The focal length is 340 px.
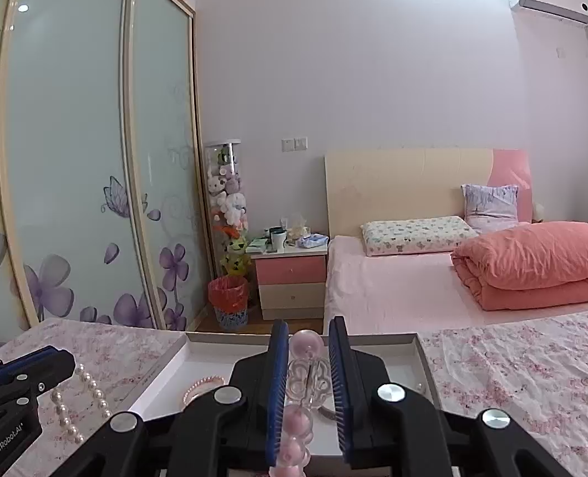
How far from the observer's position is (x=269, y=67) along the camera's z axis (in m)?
2.199

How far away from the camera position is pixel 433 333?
0.468 m

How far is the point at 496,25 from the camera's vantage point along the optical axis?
188.3 centimetres

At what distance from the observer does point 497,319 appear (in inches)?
40.53

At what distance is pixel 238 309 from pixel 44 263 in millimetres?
1283

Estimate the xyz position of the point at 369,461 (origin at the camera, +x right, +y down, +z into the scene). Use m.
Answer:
(0.016, 0.049, 0.063)

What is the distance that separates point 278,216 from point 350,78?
109.2cm

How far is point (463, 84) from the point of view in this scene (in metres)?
2.037

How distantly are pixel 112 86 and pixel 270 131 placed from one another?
1.168 metres

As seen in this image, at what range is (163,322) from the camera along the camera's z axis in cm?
173.1

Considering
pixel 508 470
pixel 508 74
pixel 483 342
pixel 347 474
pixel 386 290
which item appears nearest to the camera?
pixel 508 470

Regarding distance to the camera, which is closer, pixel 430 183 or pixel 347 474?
pixel 347 474

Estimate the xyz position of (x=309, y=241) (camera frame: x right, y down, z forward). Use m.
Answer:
(0.100, 0.017, 2.182)

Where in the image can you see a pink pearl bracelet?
[195, 386]

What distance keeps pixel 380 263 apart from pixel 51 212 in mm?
1526

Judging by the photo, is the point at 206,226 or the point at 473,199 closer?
the point at 473,199

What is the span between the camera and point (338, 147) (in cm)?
226.2

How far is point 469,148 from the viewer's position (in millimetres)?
2126
